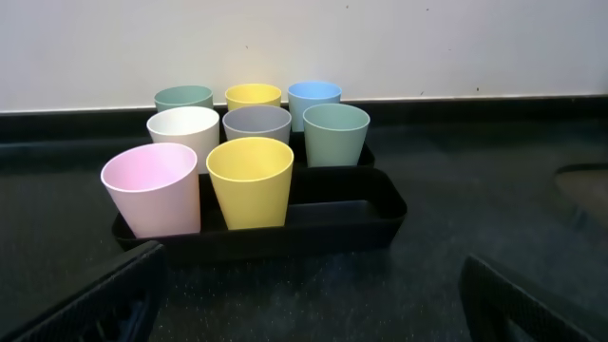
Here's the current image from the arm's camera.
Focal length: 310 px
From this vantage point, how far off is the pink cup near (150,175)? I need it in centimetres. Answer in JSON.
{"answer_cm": 28.0}
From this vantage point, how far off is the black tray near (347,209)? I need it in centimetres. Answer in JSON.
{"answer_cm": 34.7}
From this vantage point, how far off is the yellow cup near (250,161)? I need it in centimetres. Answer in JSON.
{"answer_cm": 29.9}
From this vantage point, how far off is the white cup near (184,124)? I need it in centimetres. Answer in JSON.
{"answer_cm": 35.6}
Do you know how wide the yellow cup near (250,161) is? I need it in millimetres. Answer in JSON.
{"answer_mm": 63}
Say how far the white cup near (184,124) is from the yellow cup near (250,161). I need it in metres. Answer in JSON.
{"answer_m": 0.111}
